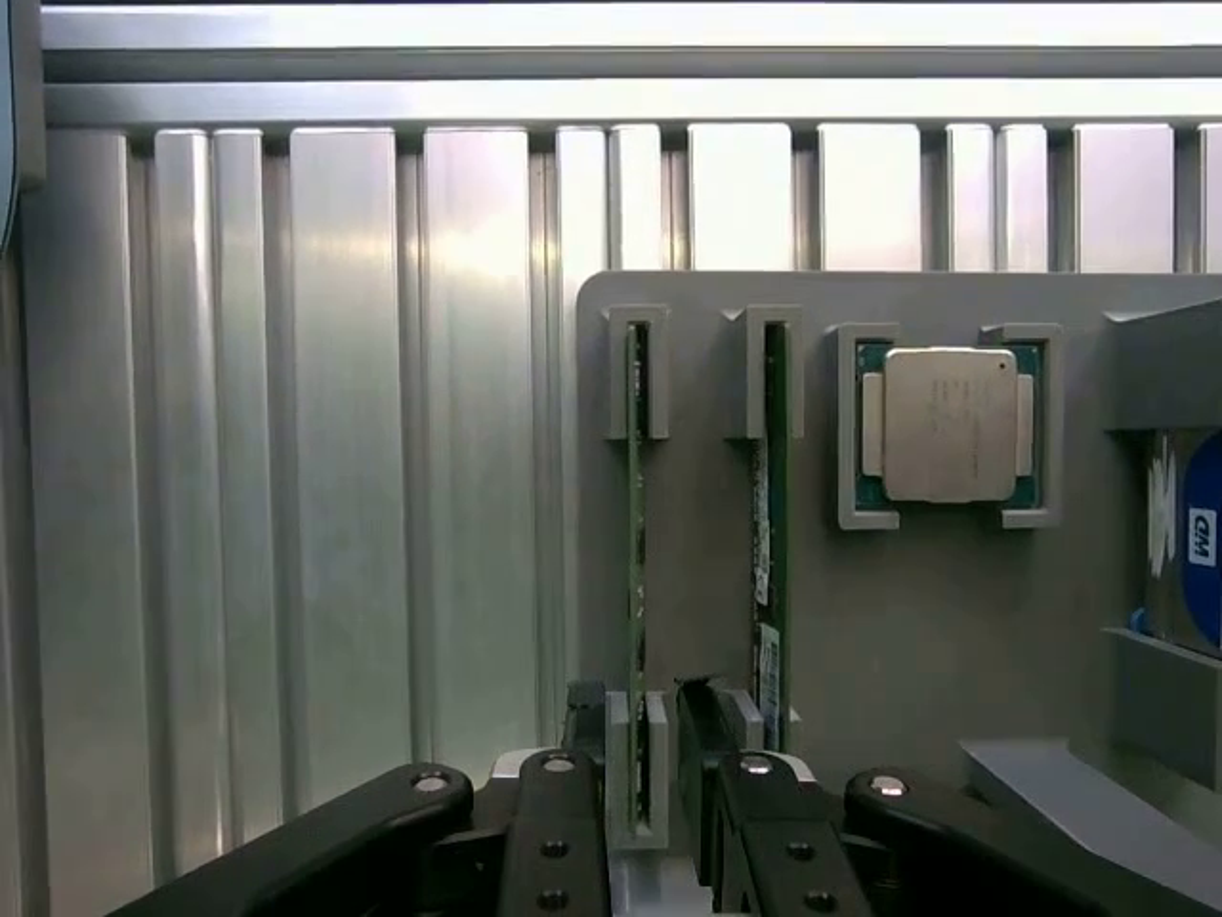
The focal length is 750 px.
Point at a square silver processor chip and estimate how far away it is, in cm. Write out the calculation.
Location: (948, 396)
Opposite edges: (950, 348), (950, 501)
Apparent span = 501 - 348 = 153 px
True span ≈ 4.3 cm
Distance = focal length × true span / apparent span = 750 × 4.3 / 153 = 21.1 cm
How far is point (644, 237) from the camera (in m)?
0.226
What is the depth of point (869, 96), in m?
0.228
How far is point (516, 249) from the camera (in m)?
0.226
